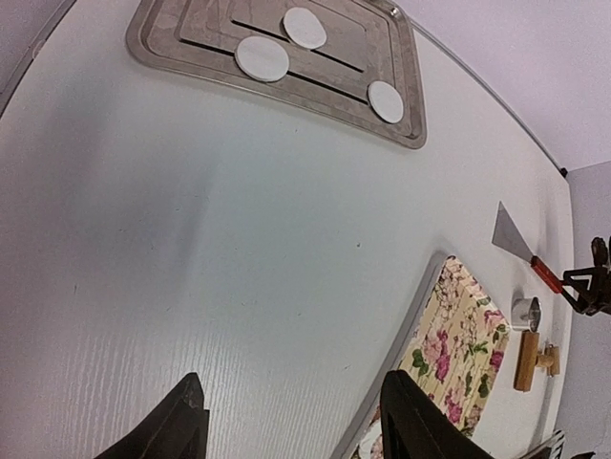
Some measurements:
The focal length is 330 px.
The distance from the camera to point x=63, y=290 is 189 mm.
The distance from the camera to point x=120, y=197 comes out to 219 mm.
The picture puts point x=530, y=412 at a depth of 466 mm.
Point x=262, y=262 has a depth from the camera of 264 mm.
